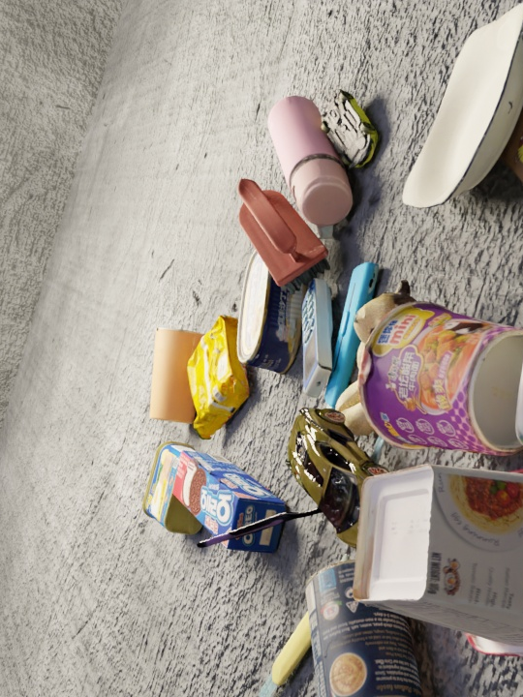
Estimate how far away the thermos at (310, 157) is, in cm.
100.1
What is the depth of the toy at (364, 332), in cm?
75.6
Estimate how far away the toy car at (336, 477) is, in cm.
74.0
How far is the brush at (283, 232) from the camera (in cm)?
95.2
